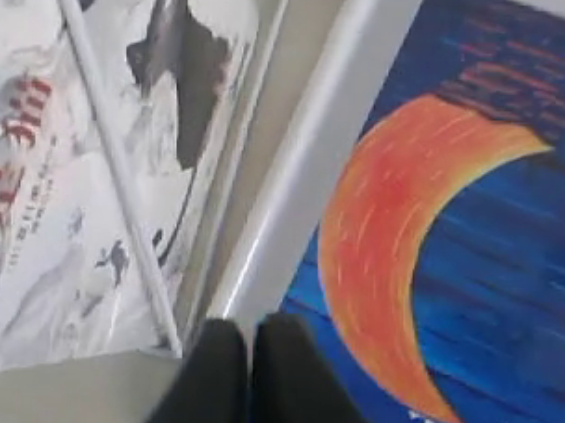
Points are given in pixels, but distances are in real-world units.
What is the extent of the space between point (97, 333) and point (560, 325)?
0.527 feet

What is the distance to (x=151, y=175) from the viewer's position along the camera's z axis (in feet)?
0.99

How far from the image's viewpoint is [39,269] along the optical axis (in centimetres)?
23.8

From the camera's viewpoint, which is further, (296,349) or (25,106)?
(25,106)

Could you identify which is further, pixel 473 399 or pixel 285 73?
pixel 285 73

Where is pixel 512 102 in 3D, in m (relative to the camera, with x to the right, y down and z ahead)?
(0.087, -0.041, 0.348)

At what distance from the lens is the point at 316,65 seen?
373mm

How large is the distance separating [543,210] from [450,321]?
0.05 m

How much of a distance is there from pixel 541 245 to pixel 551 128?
0.144ft

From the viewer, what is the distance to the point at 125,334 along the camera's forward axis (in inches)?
12.69

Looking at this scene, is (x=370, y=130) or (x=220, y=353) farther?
(x=370, y=130)

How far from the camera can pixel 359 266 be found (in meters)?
0.35

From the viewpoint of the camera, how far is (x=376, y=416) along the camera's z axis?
0.34 m

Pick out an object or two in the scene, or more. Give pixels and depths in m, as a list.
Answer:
- blue book (556, 273): 0.334 m
- tray (315, 125): 0.370 m

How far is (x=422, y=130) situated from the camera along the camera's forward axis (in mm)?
354

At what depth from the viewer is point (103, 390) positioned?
37.9 cm

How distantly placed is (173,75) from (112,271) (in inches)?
2.64

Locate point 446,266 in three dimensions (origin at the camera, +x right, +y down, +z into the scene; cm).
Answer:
(6.1, 2.0, 34.3)
